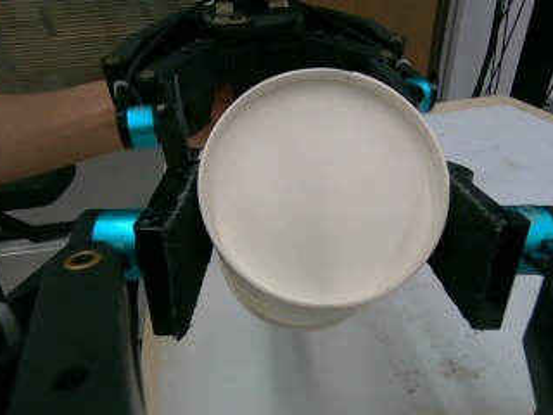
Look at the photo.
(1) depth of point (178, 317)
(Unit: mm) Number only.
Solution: 84
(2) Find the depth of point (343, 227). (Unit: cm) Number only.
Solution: 8.9
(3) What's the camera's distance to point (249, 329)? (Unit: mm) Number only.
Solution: 256
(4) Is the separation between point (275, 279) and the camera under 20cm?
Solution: Yep.
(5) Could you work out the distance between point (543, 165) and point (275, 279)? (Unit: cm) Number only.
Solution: 43.3
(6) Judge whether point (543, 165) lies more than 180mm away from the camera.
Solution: Yep.
